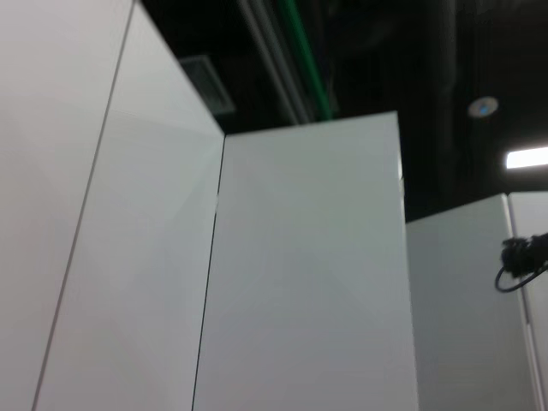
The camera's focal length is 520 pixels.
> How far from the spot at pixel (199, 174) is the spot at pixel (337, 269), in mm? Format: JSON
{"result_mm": 331}
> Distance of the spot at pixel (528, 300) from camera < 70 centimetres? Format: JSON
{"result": false}
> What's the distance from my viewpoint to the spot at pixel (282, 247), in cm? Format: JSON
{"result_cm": 103.2}
